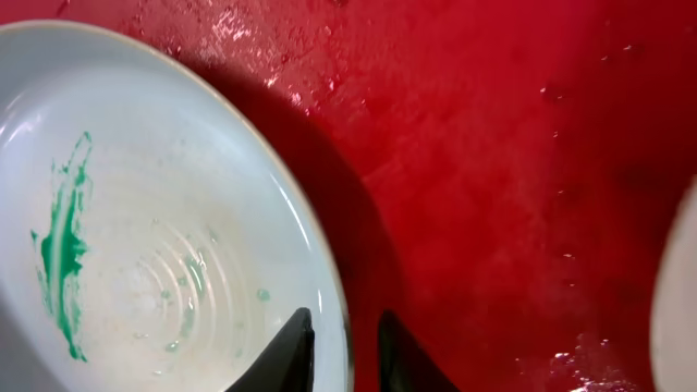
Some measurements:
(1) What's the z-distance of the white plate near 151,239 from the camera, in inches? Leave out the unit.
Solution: 5.0
